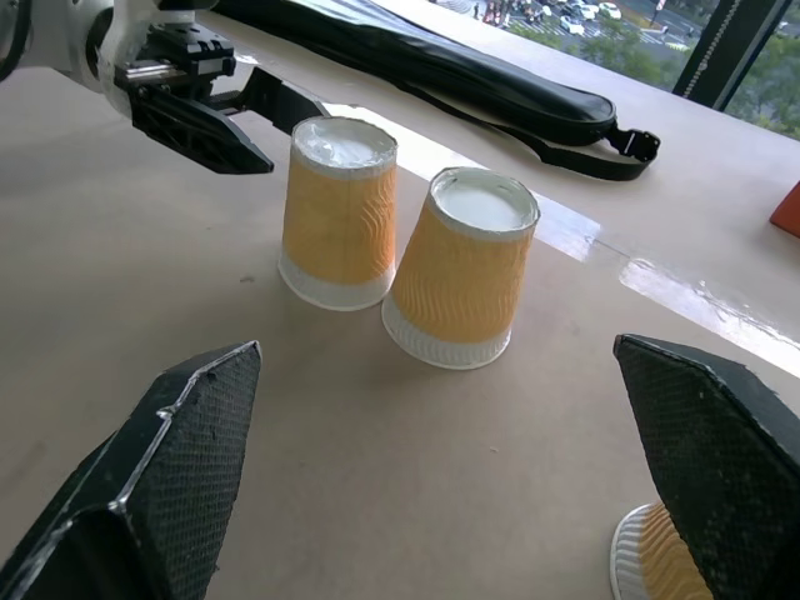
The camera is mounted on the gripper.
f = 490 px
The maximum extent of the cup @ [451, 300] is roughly 105 millimetres.
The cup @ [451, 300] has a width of 64 millimetres.
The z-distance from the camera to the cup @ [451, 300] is 254 millimetres.
